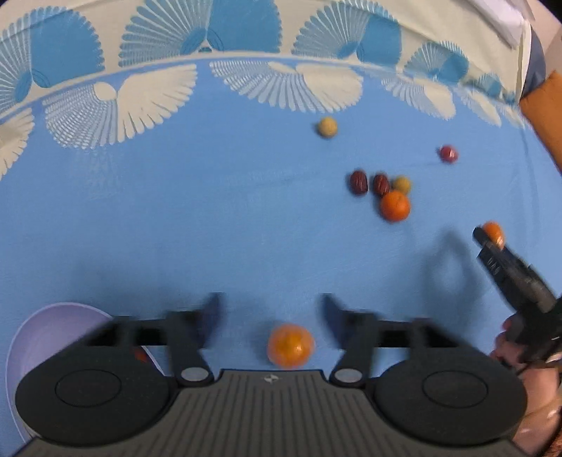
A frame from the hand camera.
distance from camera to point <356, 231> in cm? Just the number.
29

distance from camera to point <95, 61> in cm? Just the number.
28

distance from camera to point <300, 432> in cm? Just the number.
4

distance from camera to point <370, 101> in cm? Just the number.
40

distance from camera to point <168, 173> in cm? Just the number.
28

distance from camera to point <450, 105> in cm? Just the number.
47

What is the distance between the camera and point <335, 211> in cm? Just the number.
29

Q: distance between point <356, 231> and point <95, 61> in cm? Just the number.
47

